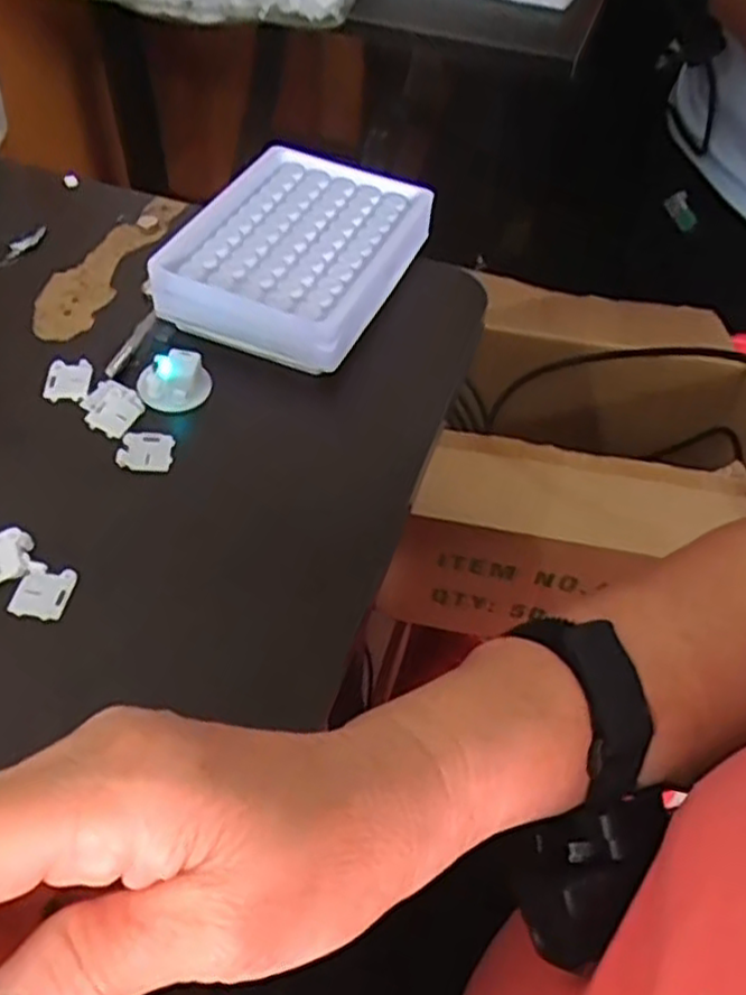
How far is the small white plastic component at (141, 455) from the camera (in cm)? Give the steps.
Edges: (116, 453), (172, 453)
Physical span ~ 2.5 cm
Span in the image = 172 - 116 = 56 px
Focal length ~ 790 px
Depth = focal length * physical span / span in the image = 790 * 2.5 / 56 = 35.3 cm
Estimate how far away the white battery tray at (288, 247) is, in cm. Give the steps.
Edges: (154, 310), (432, 192)
Physical span ~ 15.5 cm
Span in the image = sqrt((432 - 154)**2 + (310 - 192)**2) = 302 px
Depth = focal length * physical span / span in the image = 790 * 15.5 / 302 = 40.5 cm
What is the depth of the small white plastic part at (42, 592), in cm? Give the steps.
Edges: (7, 612), (76, 573)
Physical span ~ 3.0 cm
Span in the image = sqrt((76 - 7)**2 + (612 - 573)**2) = 79 px
Depth = focal length * physical span / span in the image = 790 * 3.0 / 79 = 30.0 cm
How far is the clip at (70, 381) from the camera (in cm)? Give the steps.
Edges: (45, 381), (90, 381)
Physical span ~ 2.1 cm
Span in the image = 90 - 45 = 45 px
Depth = focal length * physical span / span in the image = 790 * 2.1 / 45 = 36.9 cm
